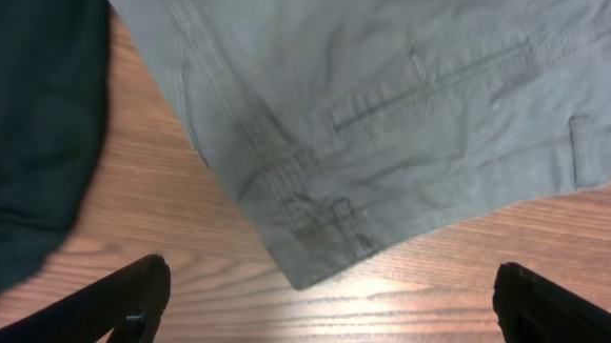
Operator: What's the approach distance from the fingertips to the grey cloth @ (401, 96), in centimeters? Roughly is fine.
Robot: 15 cm
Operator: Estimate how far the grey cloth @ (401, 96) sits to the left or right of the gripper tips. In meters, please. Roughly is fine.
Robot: 0.05 m to the right
